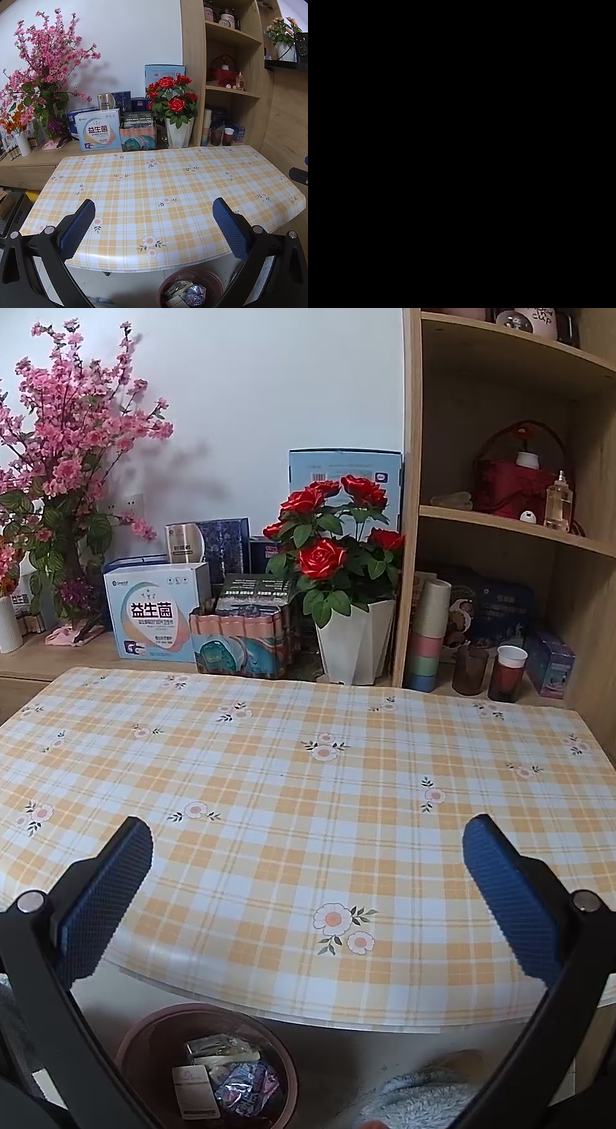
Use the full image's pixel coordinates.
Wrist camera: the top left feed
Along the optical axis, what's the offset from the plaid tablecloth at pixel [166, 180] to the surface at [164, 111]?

approximately 16.8 cm

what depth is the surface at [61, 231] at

approximately 6.3 cm

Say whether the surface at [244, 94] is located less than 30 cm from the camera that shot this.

nope

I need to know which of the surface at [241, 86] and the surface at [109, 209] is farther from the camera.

the surface at [241, 86]

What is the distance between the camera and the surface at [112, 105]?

approximately 86.4 cm

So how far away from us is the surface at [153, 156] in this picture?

approximately 73.3 cm

